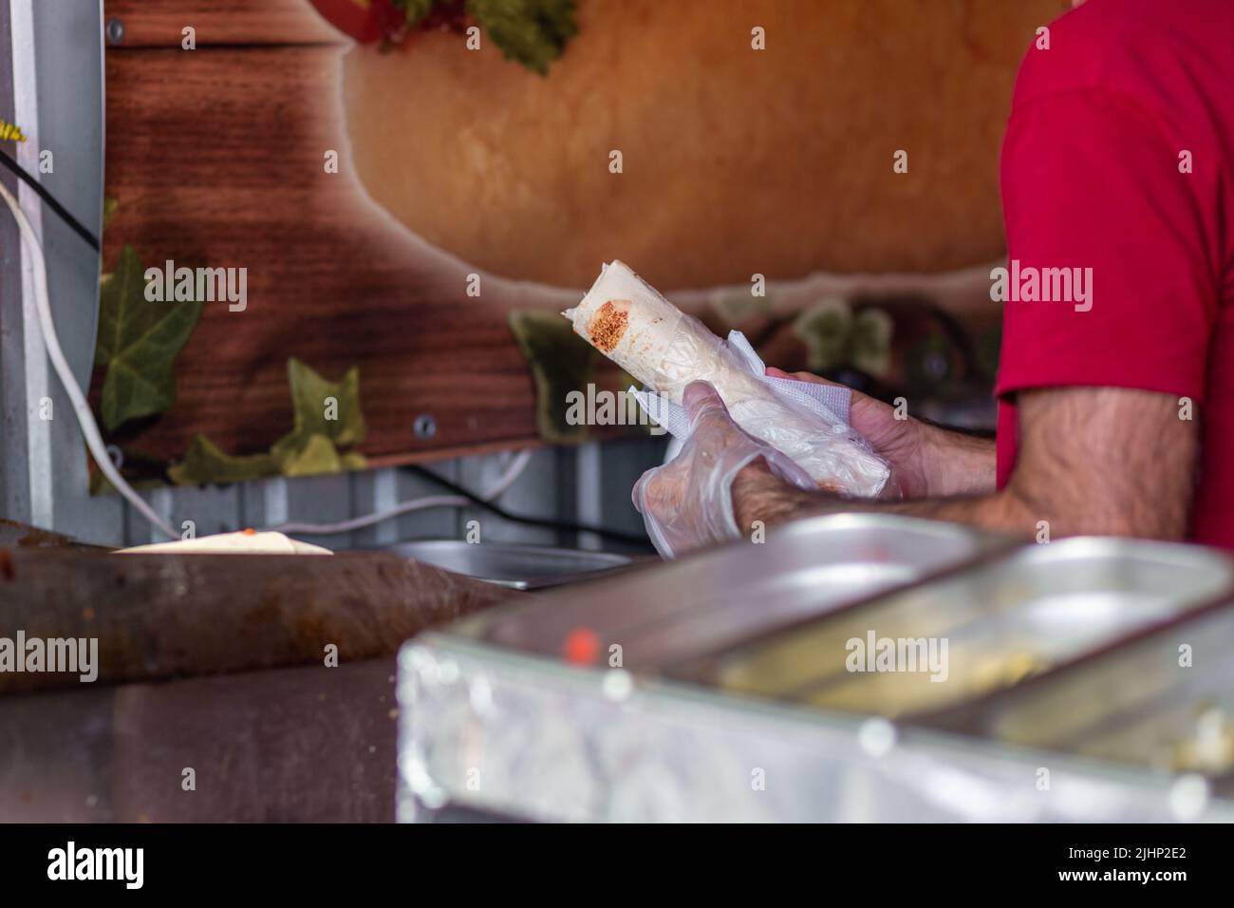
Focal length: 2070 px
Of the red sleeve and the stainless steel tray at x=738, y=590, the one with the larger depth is the red sleeve.
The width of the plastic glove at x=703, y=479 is 101 millimeters.
